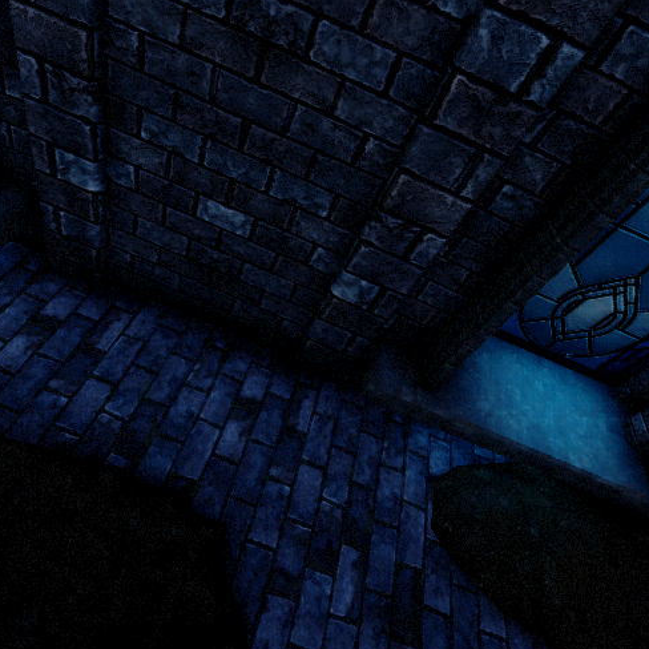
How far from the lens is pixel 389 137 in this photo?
1.99 meters

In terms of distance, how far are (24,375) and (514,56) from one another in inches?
123

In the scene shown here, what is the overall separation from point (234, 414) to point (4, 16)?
2571 millimetres

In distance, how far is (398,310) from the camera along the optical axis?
280cm

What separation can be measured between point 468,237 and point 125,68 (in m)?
1.98

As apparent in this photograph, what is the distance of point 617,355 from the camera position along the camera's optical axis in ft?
10.5

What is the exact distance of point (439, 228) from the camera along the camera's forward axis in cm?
221

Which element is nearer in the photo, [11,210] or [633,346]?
[11,210]

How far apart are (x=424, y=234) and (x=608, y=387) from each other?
7.39 ft

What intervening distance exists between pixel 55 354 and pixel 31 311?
40 centimetres

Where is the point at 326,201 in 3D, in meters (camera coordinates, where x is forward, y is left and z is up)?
(2.31, -0.01, 0.69)

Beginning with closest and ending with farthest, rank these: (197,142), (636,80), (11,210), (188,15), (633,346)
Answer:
(636,80)
(188,15)
(197,142)
(11,210)
(633,346)

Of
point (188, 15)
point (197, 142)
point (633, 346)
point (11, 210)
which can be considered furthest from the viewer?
point (633, 346)

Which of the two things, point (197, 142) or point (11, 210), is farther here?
point (11, 210)

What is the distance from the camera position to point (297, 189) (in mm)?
2297

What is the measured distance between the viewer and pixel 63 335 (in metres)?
2.87

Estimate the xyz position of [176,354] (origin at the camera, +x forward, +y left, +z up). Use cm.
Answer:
(309, 108, -21)

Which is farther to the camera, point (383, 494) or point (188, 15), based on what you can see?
point (383, 494)

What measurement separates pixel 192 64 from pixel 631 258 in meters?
2.73

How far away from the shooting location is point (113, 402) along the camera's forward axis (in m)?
2.74

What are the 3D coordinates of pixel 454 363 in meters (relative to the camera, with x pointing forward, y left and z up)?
(2.63, -0.78, -0.22)

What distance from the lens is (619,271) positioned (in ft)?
8.87

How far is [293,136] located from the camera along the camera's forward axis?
6.81 feet
